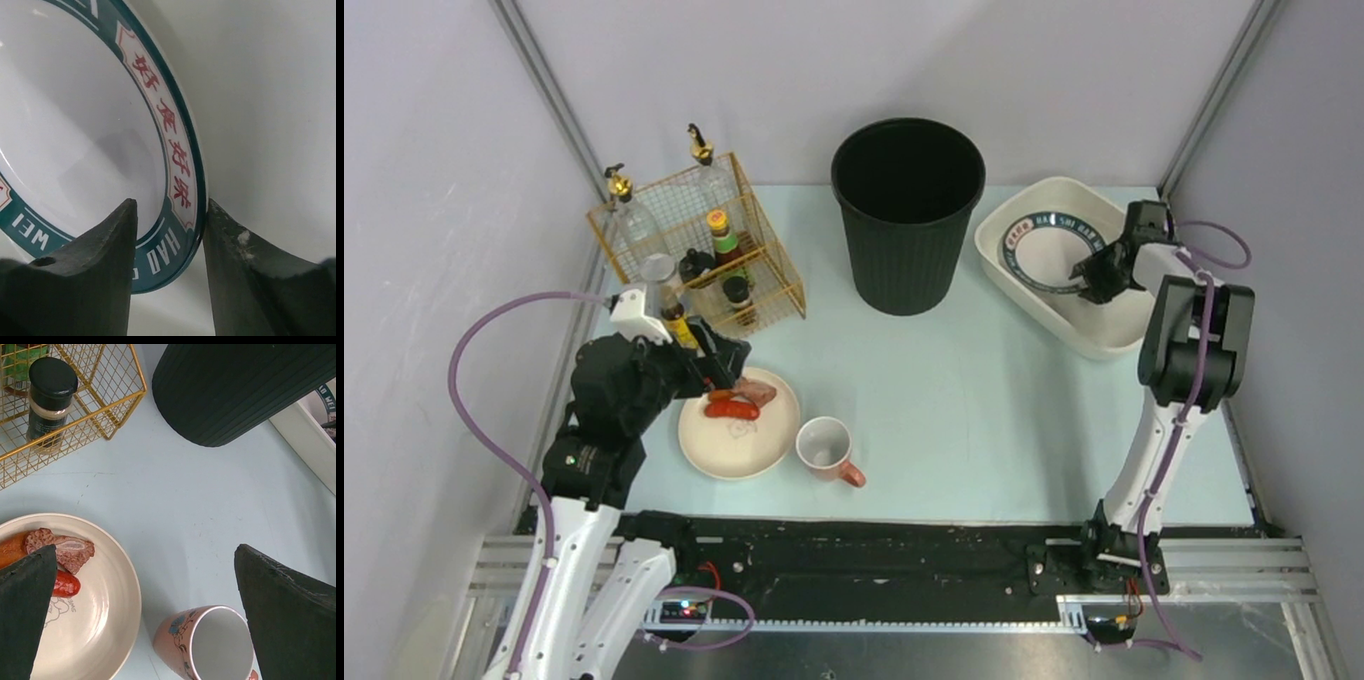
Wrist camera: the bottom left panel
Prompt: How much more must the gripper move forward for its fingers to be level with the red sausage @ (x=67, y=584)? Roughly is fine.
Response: around 3 inches

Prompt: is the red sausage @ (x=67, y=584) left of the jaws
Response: yes

